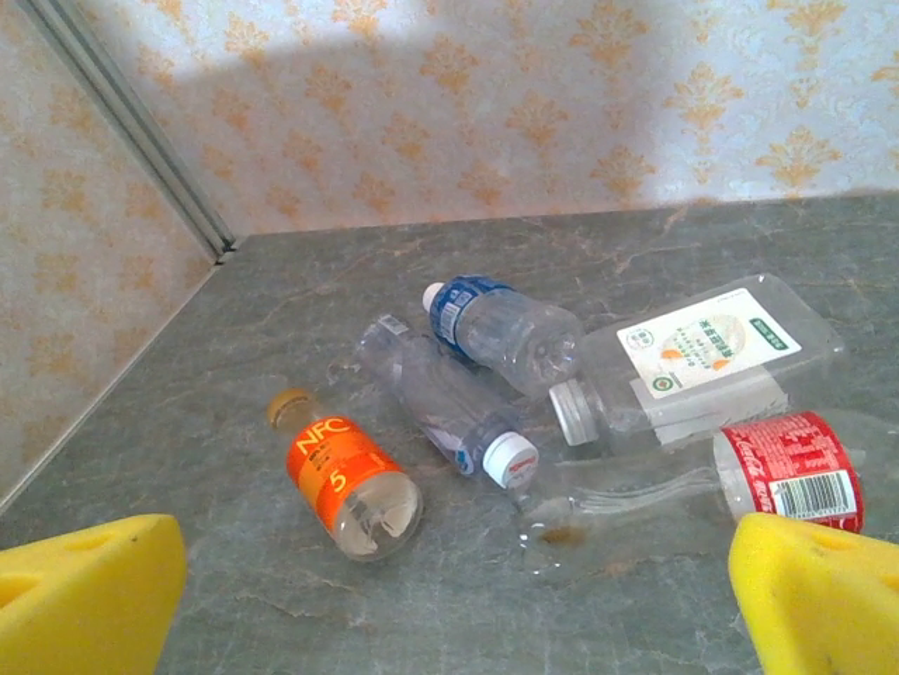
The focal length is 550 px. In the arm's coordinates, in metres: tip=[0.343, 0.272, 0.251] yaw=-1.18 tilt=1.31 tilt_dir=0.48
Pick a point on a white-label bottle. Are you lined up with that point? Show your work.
White-label bottle: at (703, 359)
Going straight down, the gripper lands: below the image
Offset right in the image ≈ 0.093 m
Offset up in the image ≈ 0.184 m
Image right, in the arm's axes = (cos(yaw), sin(yaw)) = (cos(-1.18), sin(-1.18)) = (0.381, -0.925)
Image up, in the arm's axes = (-sin(yaw), cos(yaw)) = (0.925, 0.381)
Move = offset right × image right + offset up × image up = 0.093 × (0.381, -0.925) + 0.184 × (0.925, 0.381) = (0.206, -0.016) m
Target = tip + move = (0.343, 0.272) + (0.206, -0.016) = (0.549, 0.256) m
Length of the move = √(0.206² + (-0.016)²) = 0.207 m
Lined up (within 0.02 m)? 0.207 ≥ 0.02, so no
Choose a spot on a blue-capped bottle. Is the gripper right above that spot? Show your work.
Blue-capped bottle: at (499, 326)
Going straight down, the gripper lands: below the image
Offset right in the image ≈ -0.023 m
Offset up in the image ≈ 0.235 m
Image right, in the arm's axes = (cos(yaw), sin(yaw)) = (cos(-1.18), sin(-1.18)) = (0.381, -0.925)
Image up, in the arm's axes = (-sin(yaw), cos(yaw)) = (0.925, 0.381)
Move = offset right × image right + offset up × image up = -0.023 × (0.381, -0.925) + 0.235 × (0.925, 0.381) = (0.209, 0.111) m
Target = tip + move = (0.343, 0.272) + (0.209, 0.111) = (0.552, 0.383) m
Length of the move = √(0.209² + 0.111²) = 0.237 m
Lined up (within 0.02 m)? 0.237 ≥ 0.02, so no
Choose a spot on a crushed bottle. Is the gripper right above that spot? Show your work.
Crushed bottle: at (618, 513)
Going straight down, the gripper lands: below the image
Offset right in the image ≈ 0.025 m
Offset up in the image ≈ 0.108 m
Image right, in the arm's axes = (cos(yaw), sin(yaw)) = (cos(-1.18), sin(-1.18)) = (0.381, -0.925)
Image up, in the arm's axes = (-sin(yaw), cos(yaw)) = (0.925, 0.381)
Move = offset right × image right + offset up × image up = 0.025 × (0.381, -0.925) + 0.108 × (0.925, 0.381) = (0.109, 0.018) m
Target = tip + move = (0.343, 0.272) + (0.109, 0.018) = (0.452, 0.290) m
Length of the move = √(0.109² + 0.018²) = 0.110 m
Lined up (within 0.02 m)? 0.110 ≥ 0.02, so no
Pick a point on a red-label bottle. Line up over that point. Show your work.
Red-label bottle: at (787, 471)
Going straight down, the gripper lands: below the image
Offset right in the image ≈ 0.105 m
Offset up in the image ≈ 0.100 m
Image right, in the arm's axes = (cos(yaw), sin(yaw)) = (cos(-1.18), sin(-1.18)) = (0.381, -0.925)
Image up, in the arm's axes = (-sin(yaw), cos(yaw)) = (0.925, 0.381)
Move = offset right × image right + offset up × image up = 0.105 × (0.381, -0.925) + 0.100 × (0.925, 0.381) = (0.133, -0.059) m
Target = tip + move = (0.343, 0.272) + (0.133, -0.059) = (0.476, 0.213) m
Length of the move = √(0.133² + (-0.059)²) = 0.145 m
Lined up before moving (within 0.02 m)? 0.145 ≥ 0.02, so no
